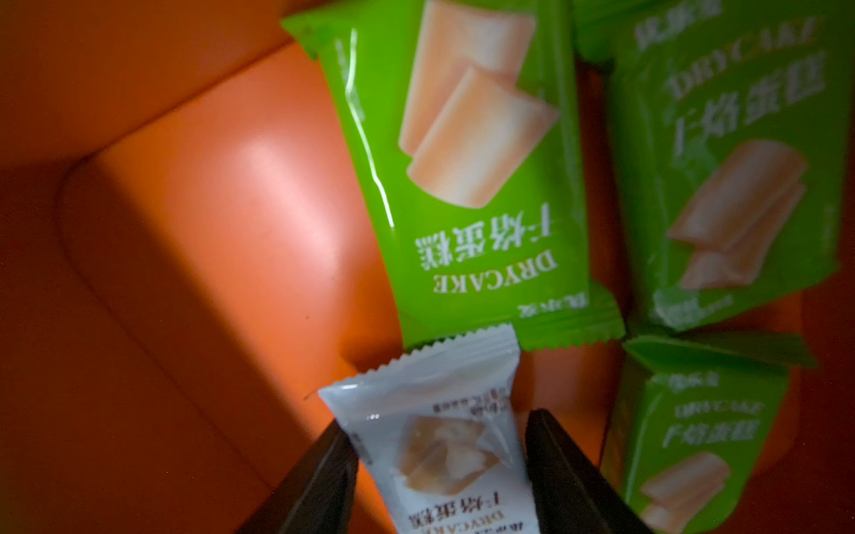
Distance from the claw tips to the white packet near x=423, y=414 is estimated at 2.0 cm.
